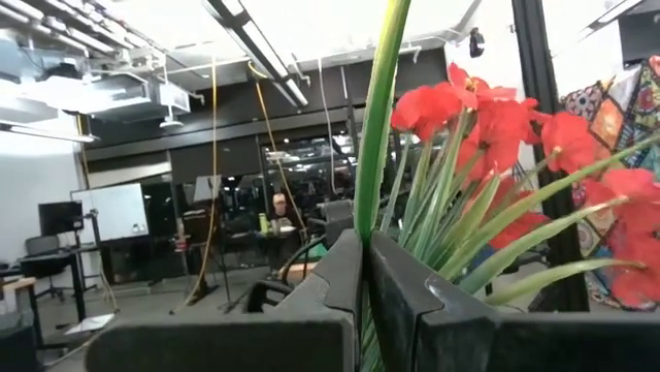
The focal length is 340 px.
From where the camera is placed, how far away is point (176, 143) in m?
4.518

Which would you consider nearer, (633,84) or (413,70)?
(633,84)

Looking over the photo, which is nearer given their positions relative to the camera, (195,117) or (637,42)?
(637,42)

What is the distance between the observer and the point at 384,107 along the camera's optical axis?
0.316ft

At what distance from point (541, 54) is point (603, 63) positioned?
149.12 inches

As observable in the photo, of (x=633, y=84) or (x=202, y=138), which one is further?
(x=202, y=138)

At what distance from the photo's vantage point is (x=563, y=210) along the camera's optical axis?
51.1cm

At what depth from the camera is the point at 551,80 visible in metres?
0.510

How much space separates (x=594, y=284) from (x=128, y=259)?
524.7 cm

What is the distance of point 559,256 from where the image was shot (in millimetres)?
516

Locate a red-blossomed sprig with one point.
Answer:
(485,123)

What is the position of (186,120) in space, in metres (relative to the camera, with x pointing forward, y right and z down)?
(4.535, -2.004, -0.939)

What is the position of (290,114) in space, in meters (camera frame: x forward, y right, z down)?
(4.502, -0.577, -1.011)

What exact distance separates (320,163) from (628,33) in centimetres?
353.6

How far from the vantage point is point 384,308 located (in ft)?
0.262

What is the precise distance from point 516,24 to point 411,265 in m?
0.597

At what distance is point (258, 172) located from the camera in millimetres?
4463

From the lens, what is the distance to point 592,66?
129.47 inches
